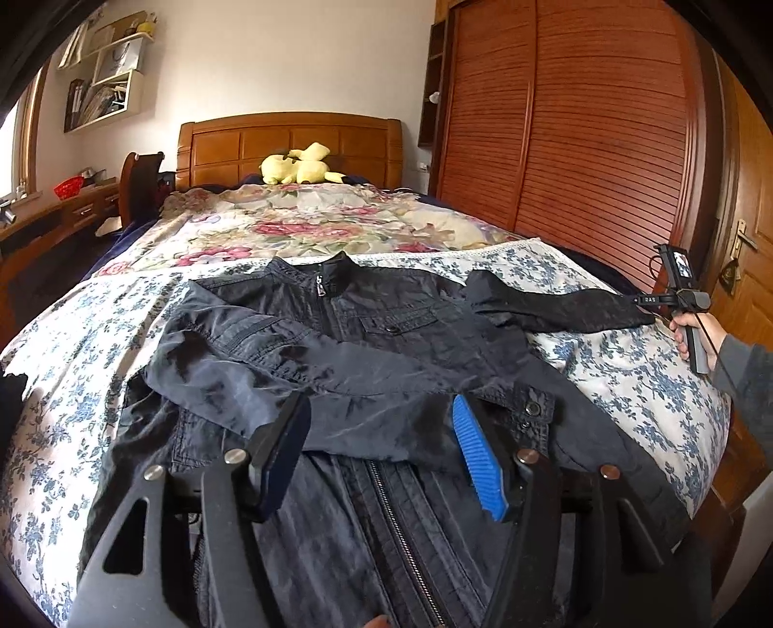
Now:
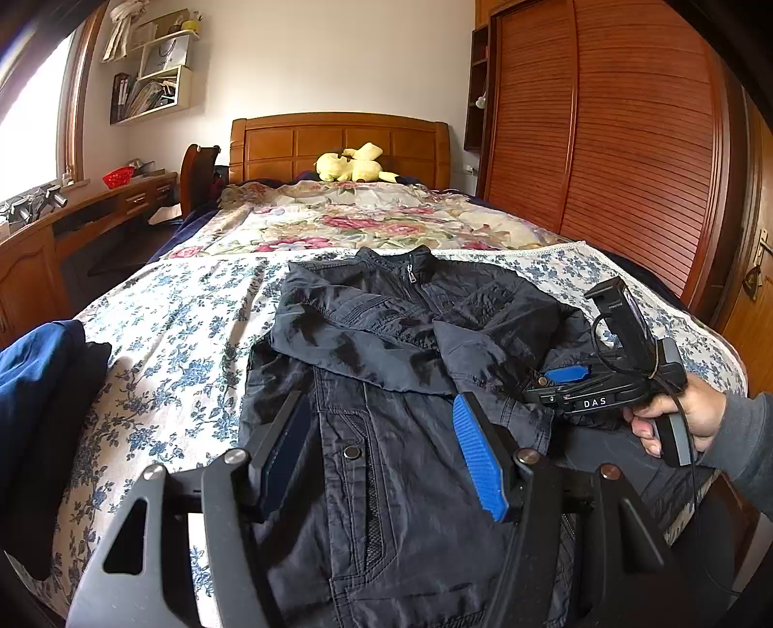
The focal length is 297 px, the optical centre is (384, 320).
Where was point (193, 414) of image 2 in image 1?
[79, 452]
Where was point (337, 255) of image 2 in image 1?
[251, 267]
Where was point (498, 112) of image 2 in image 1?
[452, 106]
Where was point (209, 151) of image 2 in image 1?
[152, 158]
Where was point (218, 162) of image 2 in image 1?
[163, 169]
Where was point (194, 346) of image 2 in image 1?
[90, 378]
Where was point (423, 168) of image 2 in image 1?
[373, 166]
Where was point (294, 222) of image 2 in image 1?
[225, 231]
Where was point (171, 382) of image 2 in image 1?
[66, 417]
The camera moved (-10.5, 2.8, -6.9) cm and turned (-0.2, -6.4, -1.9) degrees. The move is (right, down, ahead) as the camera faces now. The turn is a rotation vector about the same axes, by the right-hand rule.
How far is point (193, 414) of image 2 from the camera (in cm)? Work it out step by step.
In image 1: (79, 452)
Lens distortion: too large to triangulate
Depth by eye ≈ 26.6 cm
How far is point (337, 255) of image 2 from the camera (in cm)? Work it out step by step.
In image 1: (251, 267)
Lens distortion: too large to triangulate
Depth by eye ≈ 69.8 cm
